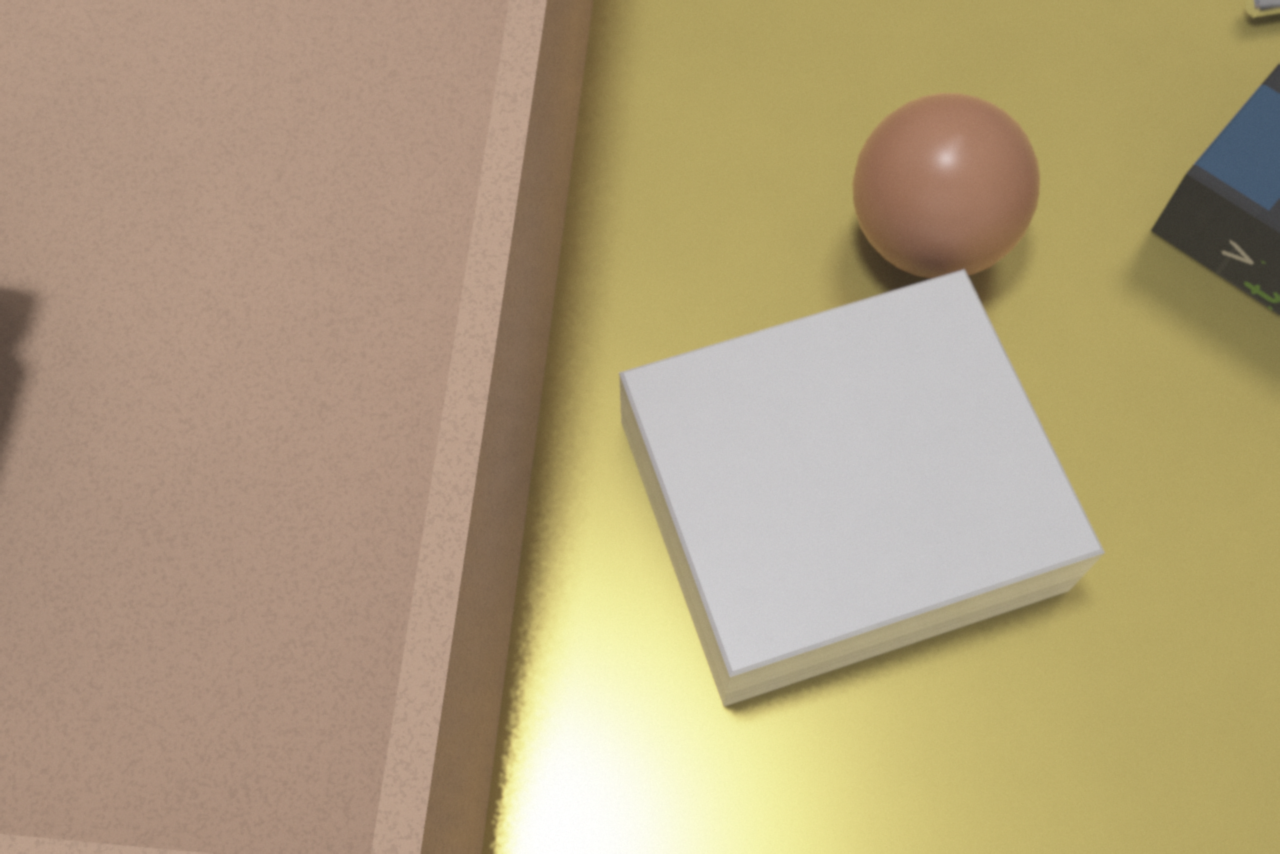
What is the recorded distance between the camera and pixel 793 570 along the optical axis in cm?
27.9

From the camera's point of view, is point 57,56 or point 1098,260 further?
point 57,56

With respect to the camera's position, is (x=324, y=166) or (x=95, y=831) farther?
(x=324, y=166)

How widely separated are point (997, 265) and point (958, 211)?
0.133ft

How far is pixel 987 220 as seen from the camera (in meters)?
0.306

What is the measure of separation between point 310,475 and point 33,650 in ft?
0.226

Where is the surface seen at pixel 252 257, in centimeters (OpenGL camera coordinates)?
(-9.5, 4.1, -33.8)

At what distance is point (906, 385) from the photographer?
0.296 m

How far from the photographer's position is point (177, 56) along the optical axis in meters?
0.363

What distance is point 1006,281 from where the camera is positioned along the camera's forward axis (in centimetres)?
33.8

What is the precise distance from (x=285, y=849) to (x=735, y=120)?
20.6 cm

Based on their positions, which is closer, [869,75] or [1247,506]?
[1247,506]

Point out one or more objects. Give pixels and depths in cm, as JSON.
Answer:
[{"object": "ball", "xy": [946, 185], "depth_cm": 30.3}]

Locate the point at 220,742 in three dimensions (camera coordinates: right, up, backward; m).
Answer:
(-0.088, -0.066, -0.290)

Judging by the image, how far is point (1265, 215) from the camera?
31.4 cm

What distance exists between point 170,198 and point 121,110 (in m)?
0.031

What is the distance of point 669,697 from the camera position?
0.973ft

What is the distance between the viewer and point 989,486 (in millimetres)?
286
